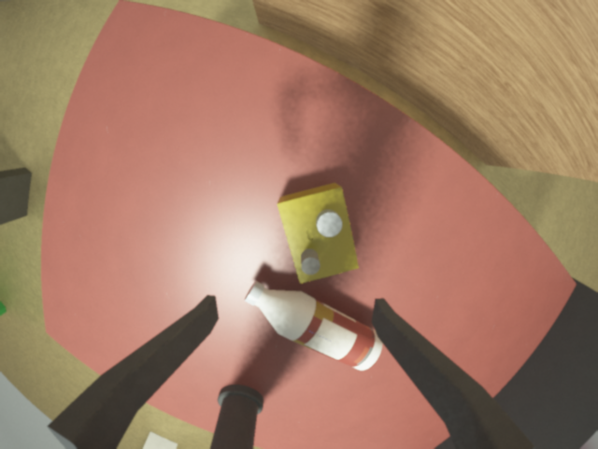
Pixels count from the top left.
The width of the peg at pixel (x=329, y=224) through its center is 26 mm.
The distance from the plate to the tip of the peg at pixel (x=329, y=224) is 17 mm.
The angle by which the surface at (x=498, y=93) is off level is 90°.
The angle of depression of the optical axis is 75°.
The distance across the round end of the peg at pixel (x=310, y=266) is 20 mm.
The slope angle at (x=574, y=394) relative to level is 90°.
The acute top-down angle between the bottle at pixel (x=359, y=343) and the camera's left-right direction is 33°.
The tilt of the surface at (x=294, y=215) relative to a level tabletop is 0°.
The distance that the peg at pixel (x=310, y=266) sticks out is 27 mm.
